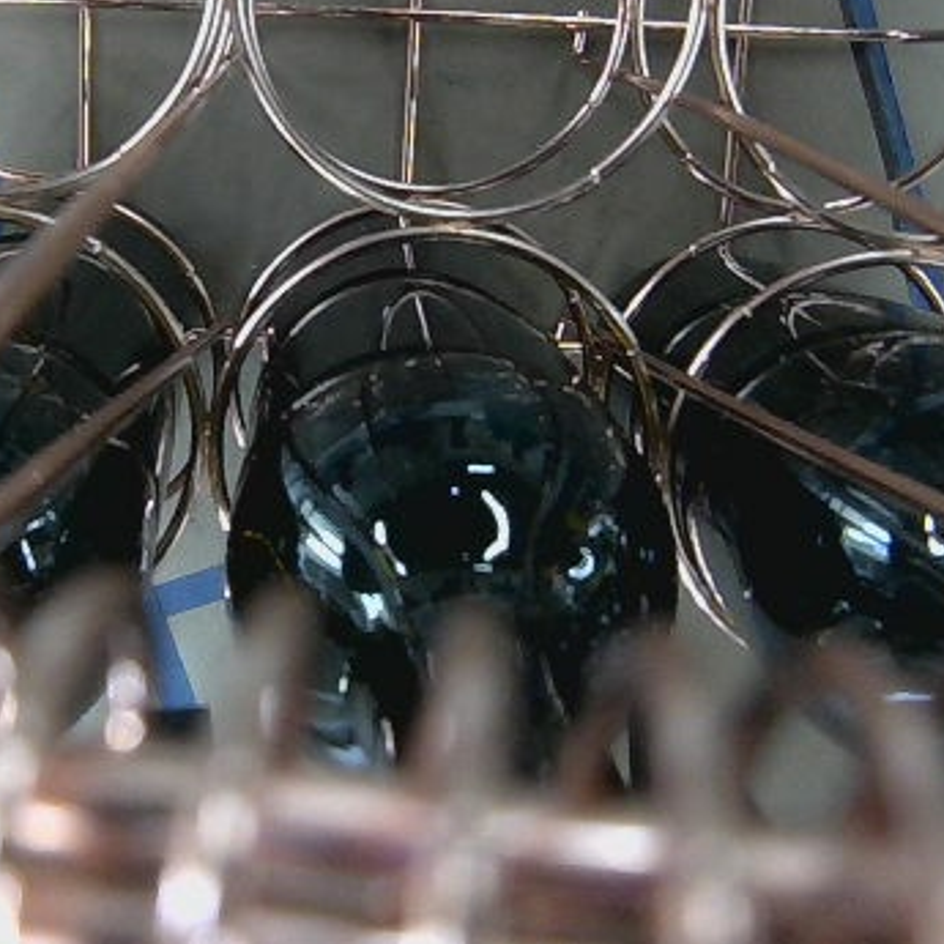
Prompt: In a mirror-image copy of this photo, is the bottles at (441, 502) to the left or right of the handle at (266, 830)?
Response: left

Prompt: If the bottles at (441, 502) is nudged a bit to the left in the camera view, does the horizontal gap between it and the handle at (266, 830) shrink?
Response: yes

